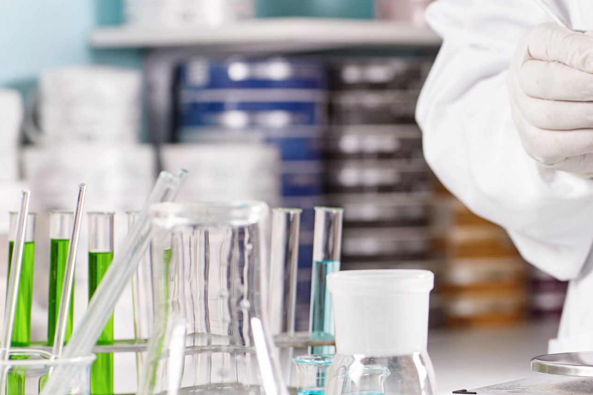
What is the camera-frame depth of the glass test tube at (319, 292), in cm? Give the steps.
Opposite edges: (329, 207), (321, 354)
Actual size across the view: about 8.3 cm
Size in pixels = sqrt((329 - 321)^2 + (354 - 207)^2) = 147 px
Focal length: about 2790 px
Depth = focal length * actual size / size in pixels = 2790 * 8.3 / 147 = 157.5 cm
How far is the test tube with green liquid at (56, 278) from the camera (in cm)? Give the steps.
Opposite edges: (54, 210), (51, 345)
Actual size across the view: about 7.4 cm
Size in pixels = sqrt((54 - 51)^2 + (345 - 210)^2) = 135 px
Depth = focal length * actual size / size in pixels = 2790 * 7.4 / 135 = 152.9 cm
